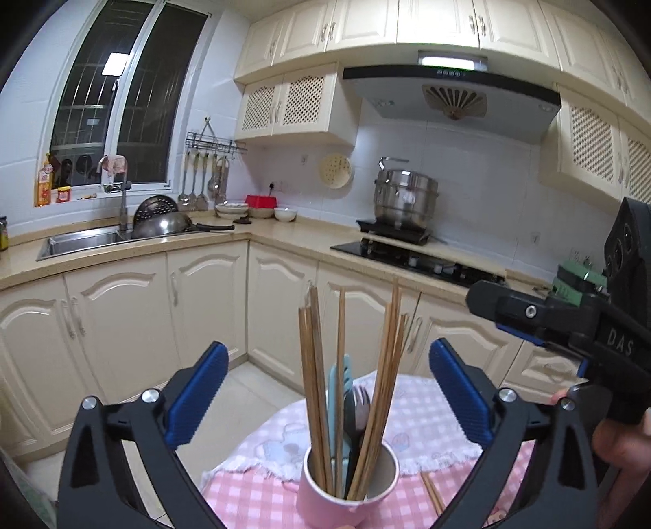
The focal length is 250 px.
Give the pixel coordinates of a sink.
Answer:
(81,242)

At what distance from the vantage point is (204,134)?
1256 mm

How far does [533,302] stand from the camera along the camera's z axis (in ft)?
0.272

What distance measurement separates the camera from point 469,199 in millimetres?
1113

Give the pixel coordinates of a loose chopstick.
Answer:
(431, 492)

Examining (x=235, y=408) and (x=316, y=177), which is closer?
(x=235, y=408)

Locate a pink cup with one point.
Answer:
(324, 498)

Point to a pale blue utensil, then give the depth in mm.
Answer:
(332, 407), 189 mm

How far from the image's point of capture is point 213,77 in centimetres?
112.2

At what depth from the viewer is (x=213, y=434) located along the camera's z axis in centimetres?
84.9

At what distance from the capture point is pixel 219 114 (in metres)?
1.285

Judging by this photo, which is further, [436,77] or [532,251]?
[532,251]

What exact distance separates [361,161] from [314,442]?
4.766 feet

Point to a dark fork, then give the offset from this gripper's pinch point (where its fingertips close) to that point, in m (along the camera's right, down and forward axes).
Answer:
[360, 407], offset (0.029, 0.083, 0.065)

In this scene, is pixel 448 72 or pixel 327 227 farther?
pixel 327 227

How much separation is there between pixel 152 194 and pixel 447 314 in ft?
5.241

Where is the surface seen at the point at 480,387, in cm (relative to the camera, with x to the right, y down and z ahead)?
(5.6, 4.3, 7.3)

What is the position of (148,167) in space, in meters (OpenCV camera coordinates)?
(-1.059, -0.618, 1.103)

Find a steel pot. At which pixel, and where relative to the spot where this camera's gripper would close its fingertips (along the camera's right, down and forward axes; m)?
(405,200), offset (0.314, -0.329, 0.824)

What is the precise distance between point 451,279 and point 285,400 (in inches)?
38.49

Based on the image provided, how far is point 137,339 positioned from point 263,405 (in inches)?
26.77

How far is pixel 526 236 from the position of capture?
0.978 metres

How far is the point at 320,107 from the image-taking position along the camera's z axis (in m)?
1.092
